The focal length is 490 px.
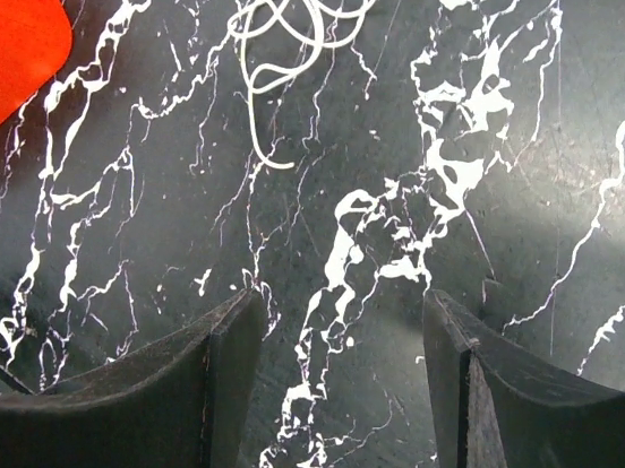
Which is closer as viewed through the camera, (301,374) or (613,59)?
(613,59)

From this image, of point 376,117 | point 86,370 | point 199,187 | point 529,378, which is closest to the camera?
point 529,378

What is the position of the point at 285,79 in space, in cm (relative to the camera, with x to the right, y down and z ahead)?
(-1.3, -7.9, 25.6)

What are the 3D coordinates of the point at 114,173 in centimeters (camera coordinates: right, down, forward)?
(-11.7, -3.6, 30.8)

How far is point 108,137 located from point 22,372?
171 millimetres

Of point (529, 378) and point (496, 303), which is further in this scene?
point (496, 303)

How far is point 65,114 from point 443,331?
300 mm

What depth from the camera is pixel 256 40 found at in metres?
0.264

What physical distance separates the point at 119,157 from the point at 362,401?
0.201 meters

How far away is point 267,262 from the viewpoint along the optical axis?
0.262 m

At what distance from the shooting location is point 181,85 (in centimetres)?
28.5

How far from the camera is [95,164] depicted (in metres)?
0.314

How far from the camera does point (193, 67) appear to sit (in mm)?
282

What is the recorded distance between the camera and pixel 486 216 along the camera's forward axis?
8.36 inches

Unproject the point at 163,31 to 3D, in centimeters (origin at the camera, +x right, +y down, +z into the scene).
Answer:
(-8.4, -11.6, 29.1)

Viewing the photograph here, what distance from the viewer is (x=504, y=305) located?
20.9 centimetres

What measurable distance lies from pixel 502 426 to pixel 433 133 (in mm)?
178

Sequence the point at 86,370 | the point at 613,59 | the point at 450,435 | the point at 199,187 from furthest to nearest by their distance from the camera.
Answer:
the point at 86,370, the point at 199,187, the point at 613,59, the point at 450,435

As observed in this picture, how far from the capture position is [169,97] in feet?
0.949

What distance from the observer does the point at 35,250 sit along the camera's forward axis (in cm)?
33.9

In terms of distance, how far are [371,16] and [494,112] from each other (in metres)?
0.077

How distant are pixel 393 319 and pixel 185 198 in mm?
136
